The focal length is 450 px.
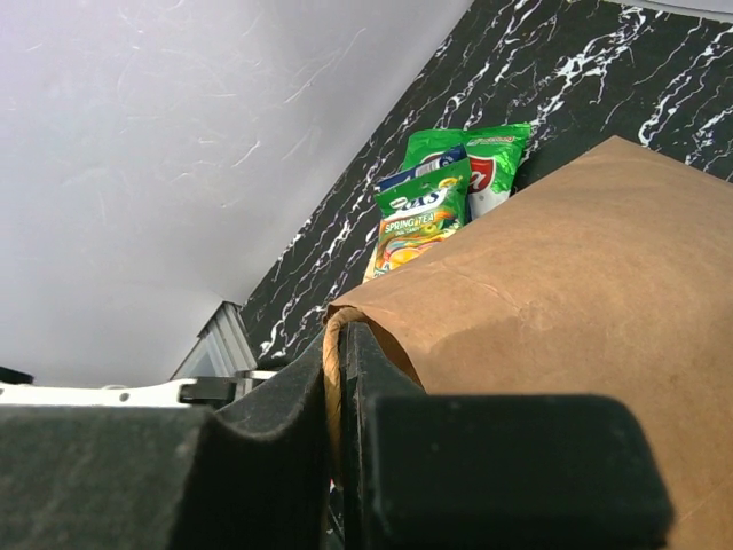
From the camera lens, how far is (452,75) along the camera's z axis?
0.680m

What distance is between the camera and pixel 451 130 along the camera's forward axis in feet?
2.005

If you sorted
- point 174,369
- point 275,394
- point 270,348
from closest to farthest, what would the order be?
point 275,394, point 270,348, point 174,369

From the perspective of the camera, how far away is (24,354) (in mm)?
730

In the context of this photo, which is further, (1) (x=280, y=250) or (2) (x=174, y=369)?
(2) (x=174, y=369)

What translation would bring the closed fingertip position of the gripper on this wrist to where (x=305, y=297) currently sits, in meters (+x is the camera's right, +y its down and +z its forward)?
(-0.092, 0.012, 0.576)

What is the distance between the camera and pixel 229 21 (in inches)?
23.11

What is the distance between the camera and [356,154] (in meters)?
0.763

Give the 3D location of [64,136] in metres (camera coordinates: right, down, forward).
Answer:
(-0.393, -0.185, 0.578)

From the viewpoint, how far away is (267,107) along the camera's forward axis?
67.6 centimetres

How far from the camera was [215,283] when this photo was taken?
822 mm

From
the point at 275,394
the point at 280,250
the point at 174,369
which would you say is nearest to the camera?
the point at 275,394

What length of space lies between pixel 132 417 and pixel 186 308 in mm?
853

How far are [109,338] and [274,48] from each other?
0.560 meters

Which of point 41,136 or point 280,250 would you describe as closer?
point 41,136

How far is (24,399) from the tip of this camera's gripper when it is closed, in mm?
273

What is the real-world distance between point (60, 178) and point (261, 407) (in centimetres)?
67.6

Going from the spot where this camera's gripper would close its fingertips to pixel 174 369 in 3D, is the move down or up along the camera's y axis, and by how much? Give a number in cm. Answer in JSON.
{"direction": "down", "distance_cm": 16.4}

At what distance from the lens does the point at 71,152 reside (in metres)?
0.592

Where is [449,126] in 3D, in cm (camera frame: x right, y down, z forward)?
(11.9, -22.0, 64.9)

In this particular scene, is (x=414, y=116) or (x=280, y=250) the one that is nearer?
(x=414, y=116)

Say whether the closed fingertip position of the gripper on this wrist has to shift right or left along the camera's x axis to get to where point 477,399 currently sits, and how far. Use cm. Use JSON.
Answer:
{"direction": "right", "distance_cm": 1.7}

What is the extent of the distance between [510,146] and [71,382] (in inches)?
32.56

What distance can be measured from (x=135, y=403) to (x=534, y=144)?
504 millimetres

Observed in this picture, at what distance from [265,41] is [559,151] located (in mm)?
420

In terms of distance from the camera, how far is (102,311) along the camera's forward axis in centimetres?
75.0

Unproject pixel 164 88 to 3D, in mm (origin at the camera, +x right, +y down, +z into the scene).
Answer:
(-272, -255, 598)
